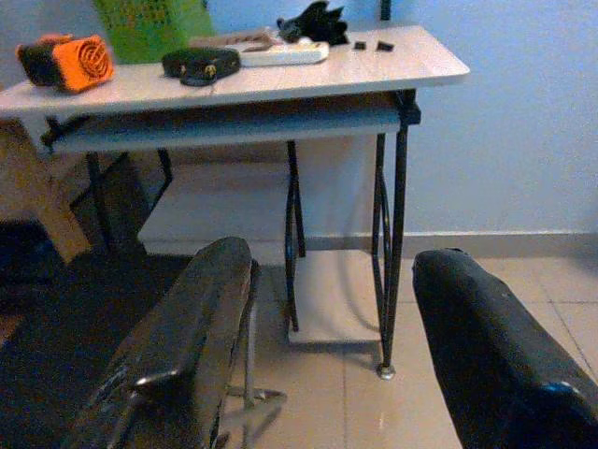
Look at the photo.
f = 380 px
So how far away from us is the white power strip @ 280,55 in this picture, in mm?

569 millimeters

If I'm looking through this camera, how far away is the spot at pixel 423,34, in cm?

68.0 centimeters

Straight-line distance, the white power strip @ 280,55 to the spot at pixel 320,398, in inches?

29.2 inches

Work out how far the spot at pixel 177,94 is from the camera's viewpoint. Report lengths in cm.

51.3 centimeters

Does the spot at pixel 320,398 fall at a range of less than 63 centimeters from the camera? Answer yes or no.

no

